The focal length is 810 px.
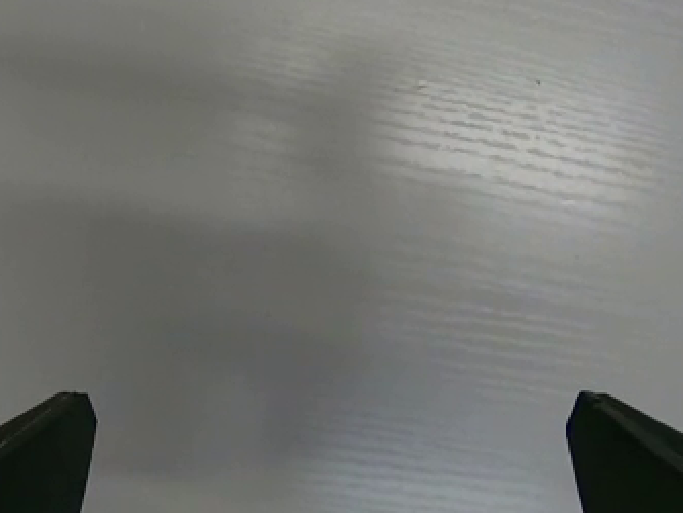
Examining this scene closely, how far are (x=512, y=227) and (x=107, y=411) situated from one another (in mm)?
141

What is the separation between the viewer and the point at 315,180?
245 millimetres

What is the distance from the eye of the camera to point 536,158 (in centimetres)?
24.4

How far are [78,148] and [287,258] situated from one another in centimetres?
7.1

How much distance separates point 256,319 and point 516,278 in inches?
3.23

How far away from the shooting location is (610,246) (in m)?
0.249

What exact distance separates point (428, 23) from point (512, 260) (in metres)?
0.075

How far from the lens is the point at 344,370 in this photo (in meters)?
0.255

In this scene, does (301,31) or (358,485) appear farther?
(358,485)

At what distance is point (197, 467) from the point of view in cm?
26.0

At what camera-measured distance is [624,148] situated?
24.4cm

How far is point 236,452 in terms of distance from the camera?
259 mm

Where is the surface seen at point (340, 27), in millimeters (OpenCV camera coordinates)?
(0, -67, 238)

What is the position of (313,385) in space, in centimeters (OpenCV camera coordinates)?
(-0.9, 4.1, 25.6)

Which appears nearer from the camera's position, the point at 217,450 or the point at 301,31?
the point at 301,31

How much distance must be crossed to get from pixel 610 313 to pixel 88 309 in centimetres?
16.4

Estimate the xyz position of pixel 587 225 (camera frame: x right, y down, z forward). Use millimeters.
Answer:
(76, -9, 248)

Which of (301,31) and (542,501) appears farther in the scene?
(542,501)

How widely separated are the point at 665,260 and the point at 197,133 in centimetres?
14.9

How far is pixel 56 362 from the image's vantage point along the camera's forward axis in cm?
25.4

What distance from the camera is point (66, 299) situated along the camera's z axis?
0.251m
